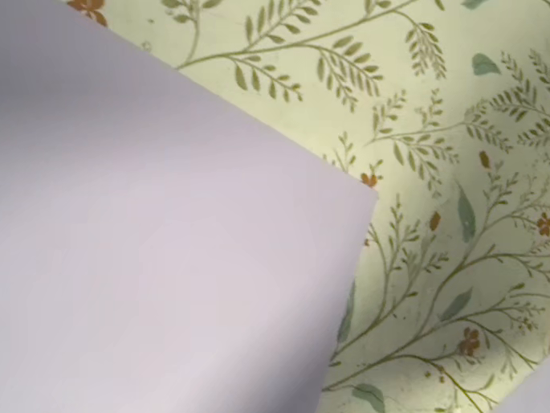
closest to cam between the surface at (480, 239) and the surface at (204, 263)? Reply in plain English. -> Of the surface at (480, 239) and the surface at (204, 263), the shallower in depth is the surface at (204, 263).
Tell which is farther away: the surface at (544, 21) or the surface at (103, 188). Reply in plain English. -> Comparing the surface at (544, 21) with the surface at (103, 188), the object at greater depth is the surface at (544, 21).
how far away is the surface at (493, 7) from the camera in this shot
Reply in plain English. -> The surface at (493, 7) is at a depth of 322 millimeters.
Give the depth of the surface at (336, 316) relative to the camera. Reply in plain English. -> The surface at (336, 316) is at a depth of 256 millimeters.
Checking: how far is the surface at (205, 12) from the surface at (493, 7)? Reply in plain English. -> As the crow flies, the surface at (205, 12) to the surface at (493, 7) is 176 millimeters.
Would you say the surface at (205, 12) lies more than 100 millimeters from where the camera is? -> yes
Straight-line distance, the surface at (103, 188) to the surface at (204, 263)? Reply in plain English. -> The distance of the surface at (103, 188) from the surface at (204, 263) is about 49 millimeters.
